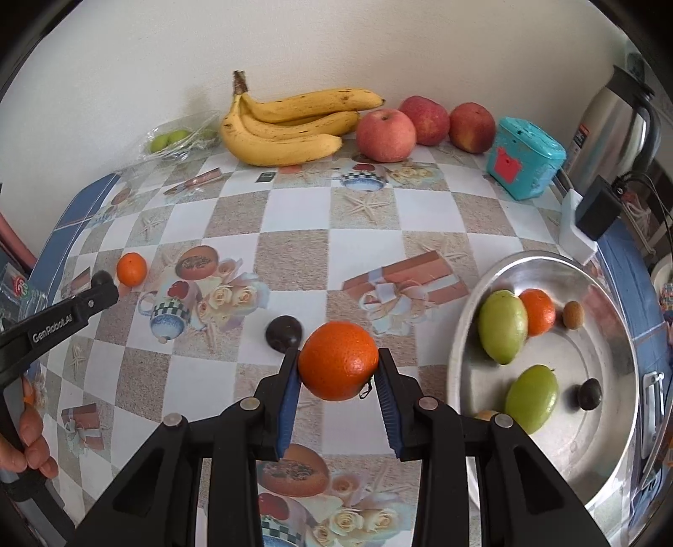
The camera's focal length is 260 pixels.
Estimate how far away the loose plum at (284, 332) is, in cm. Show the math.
True span ≈ 2.7 cm
Endpoints: (276, 351), (292, 316)
Span in pixels = √((292 − 276)² + (351 − 316)²) = 38 px
Depth = focal length × true span / span in pixels = 260 × 2.7 / 38 = 18.5 cm
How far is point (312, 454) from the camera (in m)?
0.147
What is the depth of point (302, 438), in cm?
15.2
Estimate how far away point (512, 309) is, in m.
0.144
